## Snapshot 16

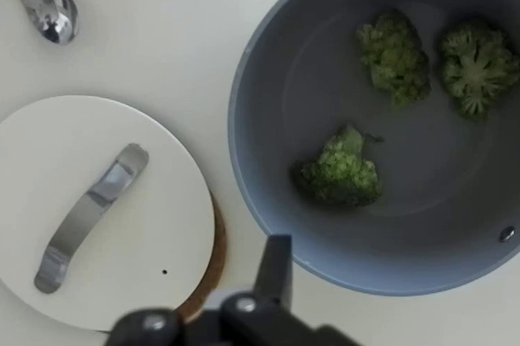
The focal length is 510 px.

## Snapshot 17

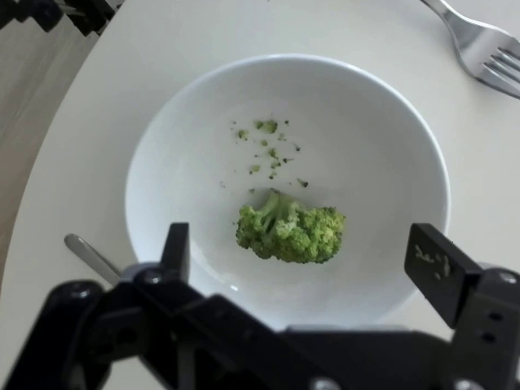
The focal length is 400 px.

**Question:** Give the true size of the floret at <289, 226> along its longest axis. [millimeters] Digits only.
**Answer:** 70

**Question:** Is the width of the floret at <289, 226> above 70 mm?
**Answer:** no

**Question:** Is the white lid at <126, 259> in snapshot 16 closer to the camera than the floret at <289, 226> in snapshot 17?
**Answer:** no

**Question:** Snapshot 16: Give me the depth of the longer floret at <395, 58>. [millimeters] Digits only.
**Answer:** 339

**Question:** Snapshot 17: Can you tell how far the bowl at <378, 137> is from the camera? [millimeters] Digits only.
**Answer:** 236

